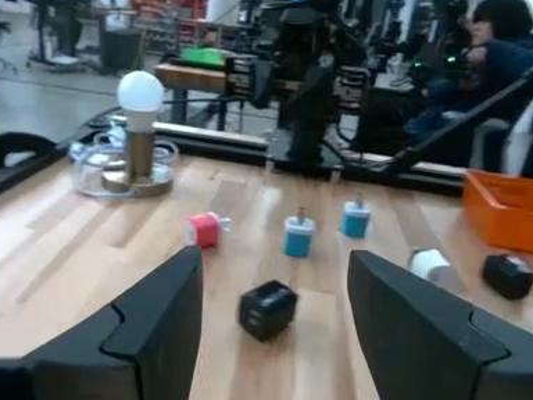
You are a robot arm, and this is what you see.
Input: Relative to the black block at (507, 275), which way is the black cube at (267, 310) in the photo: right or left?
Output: left
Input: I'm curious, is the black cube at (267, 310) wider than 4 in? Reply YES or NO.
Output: NO
